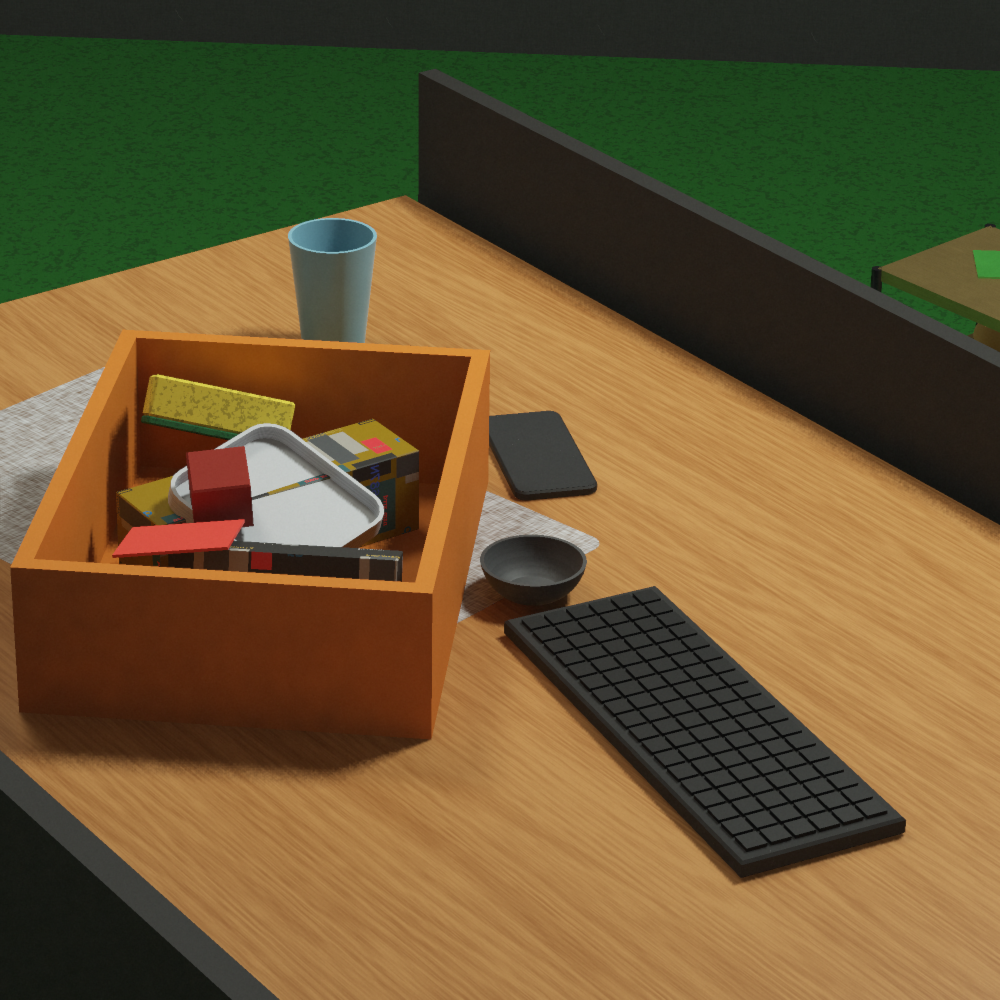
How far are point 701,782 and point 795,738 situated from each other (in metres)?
0.091

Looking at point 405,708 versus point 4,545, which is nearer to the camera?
point 405,708

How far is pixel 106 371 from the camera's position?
263.0 cm

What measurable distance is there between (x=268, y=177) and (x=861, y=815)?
3531 mm

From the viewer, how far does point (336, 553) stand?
2416 mm

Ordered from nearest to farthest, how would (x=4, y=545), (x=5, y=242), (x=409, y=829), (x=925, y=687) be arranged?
(x=409, y=829) < (x=925, y=687) < (x=4, y=545) < (x=5, y=242)

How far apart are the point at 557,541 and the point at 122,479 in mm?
360

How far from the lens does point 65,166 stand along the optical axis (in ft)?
18.659

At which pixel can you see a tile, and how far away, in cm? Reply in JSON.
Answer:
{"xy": [179, 538], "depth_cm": 242.7}

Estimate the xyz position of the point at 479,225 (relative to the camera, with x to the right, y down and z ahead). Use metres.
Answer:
(-0.020, -0.266, 3.219)

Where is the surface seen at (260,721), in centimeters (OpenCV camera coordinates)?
(-17.2, 15.9, 238.7)

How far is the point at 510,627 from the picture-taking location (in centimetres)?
249.8

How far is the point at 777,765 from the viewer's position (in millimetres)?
2325

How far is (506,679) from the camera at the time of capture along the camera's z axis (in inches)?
96.65

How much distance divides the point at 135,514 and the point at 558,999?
0.607 meters

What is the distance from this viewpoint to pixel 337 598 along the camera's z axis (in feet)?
7.654

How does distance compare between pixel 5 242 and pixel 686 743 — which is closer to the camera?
pixel 686 743

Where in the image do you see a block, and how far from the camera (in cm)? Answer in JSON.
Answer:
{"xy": [220, 485], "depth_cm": 247.5}

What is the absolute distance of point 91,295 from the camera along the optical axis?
9.995 feet
